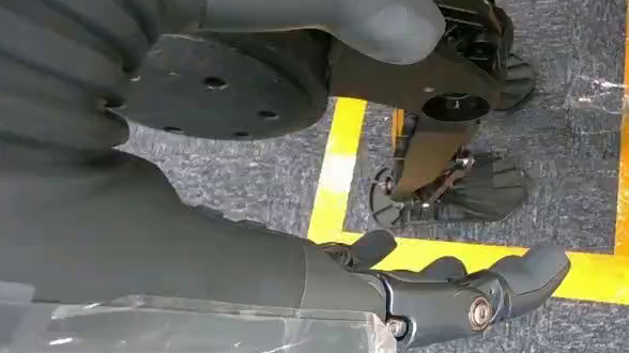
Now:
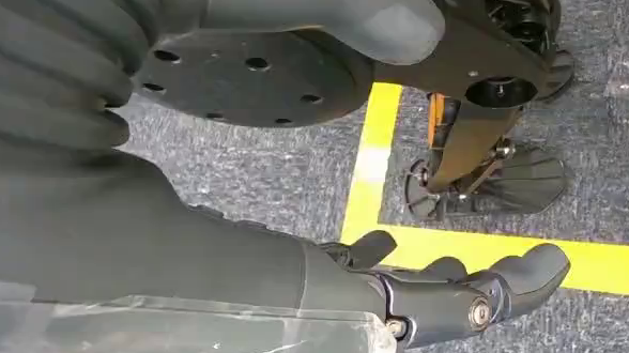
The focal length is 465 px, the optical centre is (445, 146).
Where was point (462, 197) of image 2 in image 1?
[426, 205]
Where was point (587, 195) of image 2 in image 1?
[546, 203]
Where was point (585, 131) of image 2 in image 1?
[545, 141]
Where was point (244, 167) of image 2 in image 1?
[207, 174]
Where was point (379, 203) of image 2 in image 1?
[344, 211]
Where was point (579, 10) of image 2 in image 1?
[540, 24]
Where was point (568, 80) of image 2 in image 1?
[529, 92]
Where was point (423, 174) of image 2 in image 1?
[387, 183]
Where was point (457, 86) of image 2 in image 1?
[415, 100]
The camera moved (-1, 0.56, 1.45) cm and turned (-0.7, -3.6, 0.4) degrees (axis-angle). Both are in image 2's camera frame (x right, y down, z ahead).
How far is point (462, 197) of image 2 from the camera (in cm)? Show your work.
Same point in image 1: (426, 205)
Lens distortion: small
With the camera's turn undone = (426, 205) rotated by (0.7, 3.6, -0.4) degrees = (456, 199)
Parallax in x = 456 − 462 = -6 px, too small to triangulate
Estimated depth ≈ 65.1 cm
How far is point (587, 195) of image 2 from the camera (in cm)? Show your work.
Same point in image 1: (546, 203)
Lens distortion: small
With the camera's turn undone = (546, 203) rotated by (0.7, 3.6, -0.4) degrees = (577, 197)
Parallax in x = 577 − 587 = -10 px
Pixels from centre = 577 − 445 = 132 px
Depth = (focal length × move right − pixels from centre × move ahead) ÷ parallax = (465 × (-1) − 132 × 1.45) ÷ (-10) = (-465 − 191.4) ÷ (-10) = -656.4 ÷ (-10) = 65.6 cm
